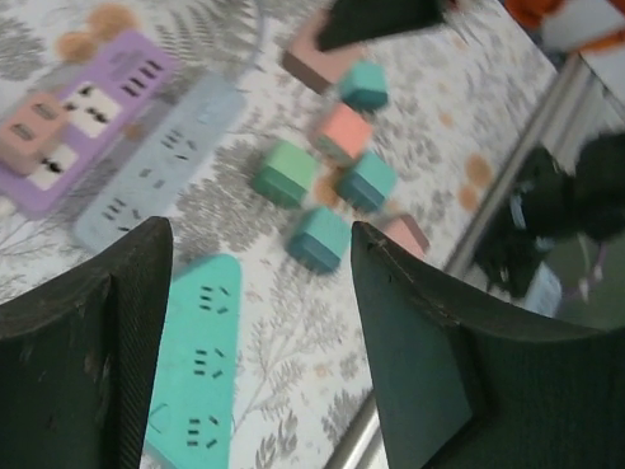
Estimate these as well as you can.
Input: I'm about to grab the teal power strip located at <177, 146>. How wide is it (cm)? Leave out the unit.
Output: 4.2
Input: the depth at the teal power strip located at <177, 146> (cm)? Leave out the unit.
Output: 37.9
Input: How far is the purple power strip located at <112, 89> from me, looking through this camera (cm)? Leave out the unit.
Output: 36.9
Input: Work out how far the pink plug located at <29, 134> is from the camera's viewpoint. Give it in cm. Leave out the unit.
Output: 28.9
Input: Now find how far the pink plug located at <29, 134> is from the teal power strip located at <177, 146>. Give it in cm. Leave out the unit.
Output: 11.6
